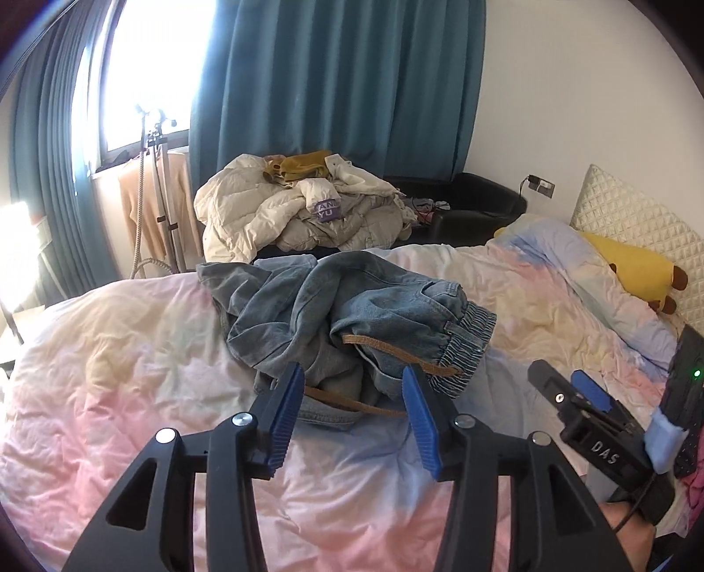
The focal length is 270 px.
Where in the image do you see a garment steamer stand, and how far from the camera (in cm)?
[157, 176], 85.2 cm

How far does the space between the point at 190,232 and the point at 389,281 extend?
1.301 meters

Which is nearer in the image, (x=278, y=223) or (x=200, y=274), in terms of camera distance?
(x=200, y=274)

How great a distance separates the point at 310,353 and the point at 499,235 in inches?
39.32

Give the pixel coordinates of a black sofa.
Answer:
(475, 207)

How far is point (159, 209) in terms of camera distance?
1.031m

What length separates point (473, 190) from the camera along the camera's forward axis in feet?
4.969

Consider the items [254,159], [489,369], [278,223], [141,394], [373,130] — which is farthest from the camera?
[373,130]

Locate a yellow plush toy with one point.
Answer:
[634, 267]

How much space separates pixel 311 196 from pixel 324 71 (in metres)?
0.792

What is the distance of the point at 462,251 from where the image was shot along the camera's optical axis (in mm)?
748

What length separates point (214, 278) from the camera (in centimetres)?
42.1

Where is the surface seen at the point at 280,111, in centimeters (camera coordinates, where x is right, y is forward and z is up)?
(-35.7, 107.7, 94.8)

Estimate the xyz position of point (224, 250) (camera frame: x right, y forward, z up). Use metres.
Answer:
(-0.454, 0.882, 0.181)

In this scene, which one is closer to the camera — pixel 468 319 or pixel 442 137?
pixel 468 319

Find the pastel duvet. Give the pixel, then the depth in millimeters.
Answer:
(132, 373), 290 millimeters

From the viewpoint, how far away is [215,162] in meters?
1.093

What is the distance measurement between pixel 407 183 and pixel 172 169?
1.348 metres

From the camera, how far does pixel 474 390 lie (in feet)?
1.235

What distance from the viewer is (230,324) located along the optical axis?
402 mm

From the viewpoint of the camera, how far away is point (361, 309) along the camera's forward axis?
12.94 inches
